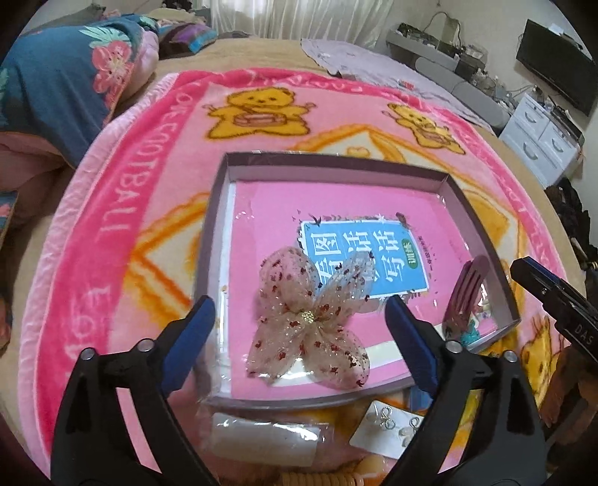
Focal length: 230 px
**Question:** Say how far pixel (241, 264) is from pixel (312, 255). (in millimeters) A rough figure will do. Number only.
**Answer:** 63

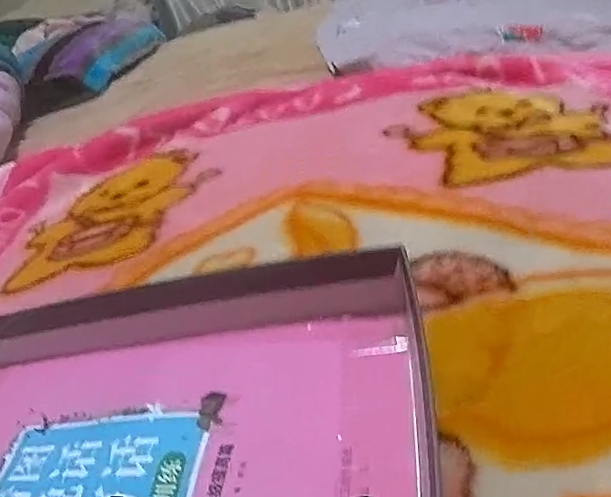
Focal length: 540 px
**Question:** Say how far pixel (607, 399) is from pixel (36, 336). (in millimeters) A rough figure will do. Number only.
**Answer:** 326

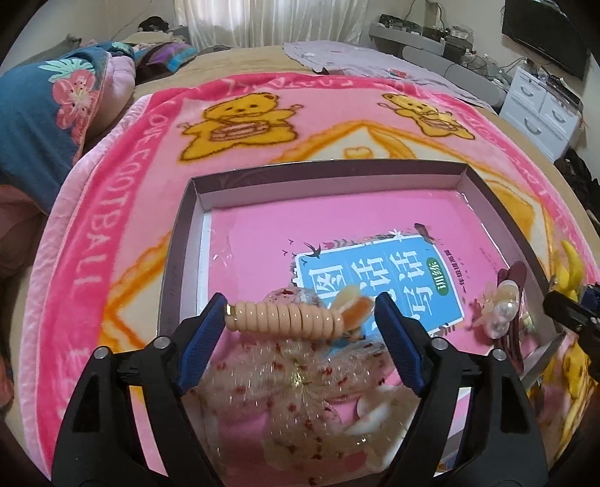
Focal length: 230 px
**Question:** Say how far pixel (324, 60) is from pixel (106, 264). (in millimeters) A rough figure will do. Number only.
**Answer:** 839

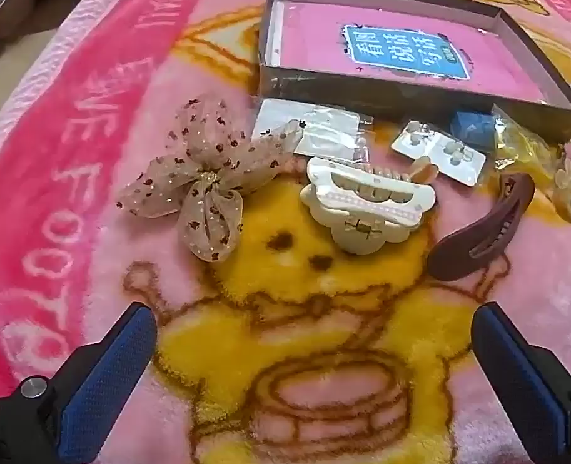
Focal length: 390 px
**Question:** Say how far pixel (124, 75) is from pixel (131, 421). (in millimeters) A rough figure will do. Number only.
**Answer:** 289

